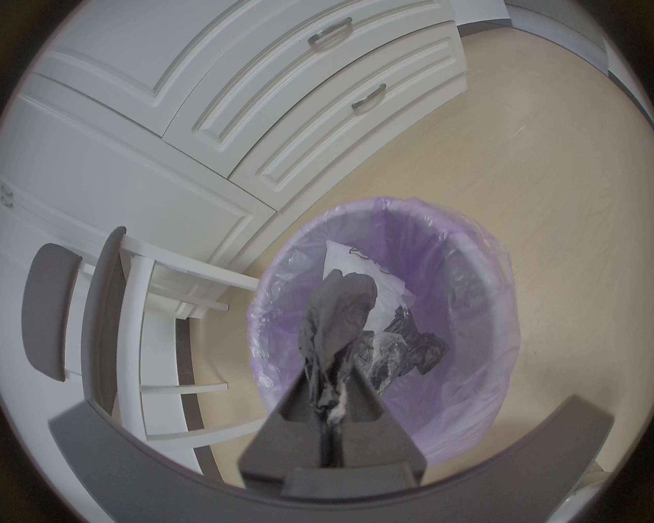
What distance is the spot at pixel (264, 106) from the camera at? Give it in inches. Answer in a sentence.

From the lens, the spot at pixel (264, 106) is about 11.1 in away.

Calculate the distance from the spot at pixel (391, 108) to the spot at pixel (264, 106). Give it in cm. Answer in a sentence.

The Euclidean distance from the spot at pixel (391, 108) to the spot at pixel (264, 106) measures 33.1 cm.

